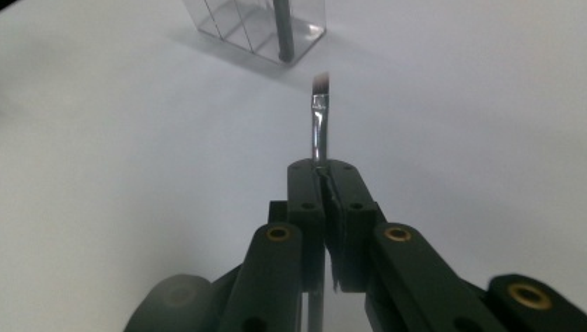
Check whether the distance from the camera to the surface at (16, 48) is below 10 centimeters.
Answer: nope
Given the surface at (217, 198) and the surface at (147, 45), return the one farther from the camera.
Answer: the surface at (147, 45)
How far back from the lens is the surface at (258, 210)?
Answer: 19.8 centimeters
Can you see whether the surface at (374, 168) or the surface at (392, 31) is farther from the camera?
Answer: the surface at (392, 31)
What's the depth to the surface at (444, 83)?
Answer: 22.3 centimeters
